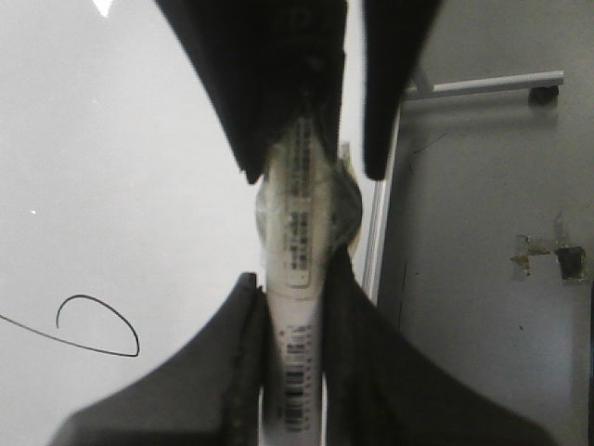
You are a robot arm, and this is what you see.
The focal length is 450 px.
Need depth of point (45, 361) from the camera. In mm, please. 287
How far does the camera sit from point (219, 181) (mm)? 362
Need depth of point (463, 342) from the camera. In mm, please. 996
